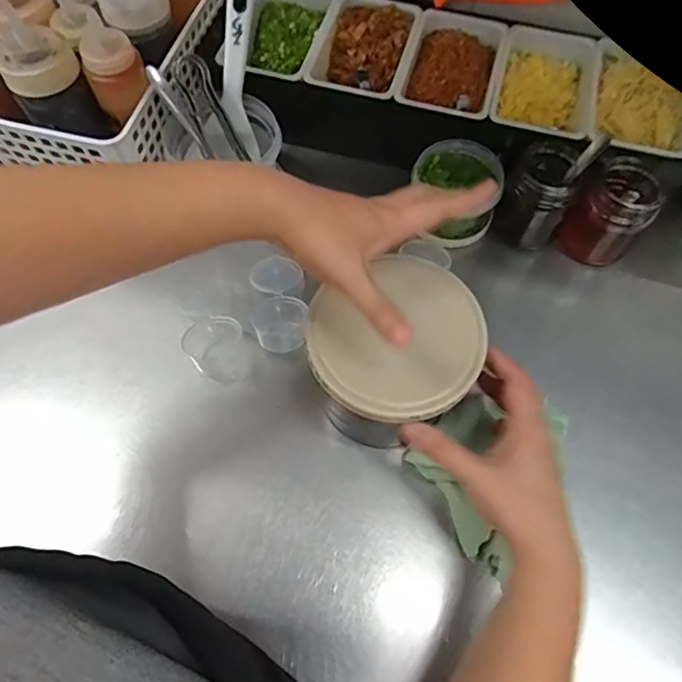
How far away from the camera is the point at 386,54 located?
1.822 ft

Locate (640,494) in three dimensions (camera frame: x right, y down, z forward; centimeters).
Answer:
(24.6, 12.6, 43.7)

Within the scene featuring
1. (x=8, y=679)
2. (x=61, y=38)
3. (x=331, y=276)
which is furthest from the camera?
(x=61, y=38)

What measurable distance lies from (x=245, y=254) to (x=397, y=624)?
347 mm

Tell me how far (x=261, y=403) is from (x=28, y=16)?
0.375m

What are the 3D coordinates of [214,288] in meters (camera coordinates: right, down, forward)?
(-0.119, -0.050, 0.501)

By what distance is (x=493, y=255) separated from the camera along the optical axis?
0.569 m

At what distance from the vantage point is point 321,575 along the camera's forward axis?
0.405m

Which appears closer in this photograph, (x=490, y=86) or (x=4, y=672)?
(x=4, y=672)

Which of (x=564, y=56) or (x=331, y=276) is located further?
(x=564, y=56)

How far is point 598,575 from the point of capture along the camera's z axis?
413mm

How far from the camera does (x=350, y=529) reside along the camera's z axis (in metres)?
0.419

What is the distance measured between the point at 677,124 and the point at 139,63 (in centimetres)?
47.9

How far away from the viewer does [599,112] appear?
0.505 metres

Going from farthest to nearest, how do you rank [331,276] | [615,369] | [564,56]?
[564,56], [615,369], [331,276]

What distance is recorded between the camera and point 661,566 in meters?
0.412

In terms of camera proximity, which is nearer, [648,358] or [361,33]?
[648,358]

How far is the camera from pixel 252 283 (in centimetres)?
50.4

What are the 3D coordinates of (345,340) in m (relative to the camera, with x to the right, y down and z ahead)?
(0.003, 0.000, 0.371)

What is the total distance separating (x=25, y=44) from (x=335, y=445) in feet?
1.309

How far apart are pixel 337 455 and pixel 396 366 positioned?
11.5cm

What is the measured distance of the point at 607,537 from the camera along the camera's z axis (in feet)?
1.388

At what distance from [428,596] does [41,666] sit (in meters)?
0.289
